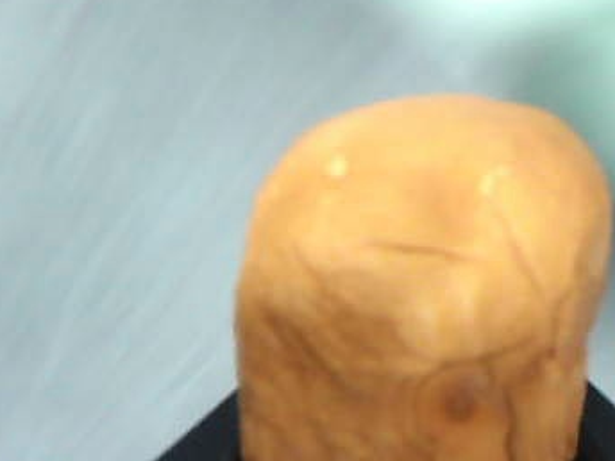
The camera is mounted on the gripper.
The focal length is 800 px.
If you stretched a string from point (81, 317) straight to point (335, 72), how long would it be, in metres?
Approximately 0.103 metres.
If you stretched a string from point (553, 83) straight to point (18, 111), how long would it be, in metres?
Approximately 0.153 metres.
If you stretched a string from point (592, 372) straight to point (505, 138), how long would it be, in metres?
Approximately 0.150 metres.
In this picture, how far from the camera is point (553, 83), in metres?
Approximately 0.158 metres.
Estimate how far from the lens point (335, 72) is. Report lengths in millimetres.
Approximately 217 millimetres.
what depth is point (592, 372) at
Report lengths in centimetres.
Approximately 21.8 centimetres.
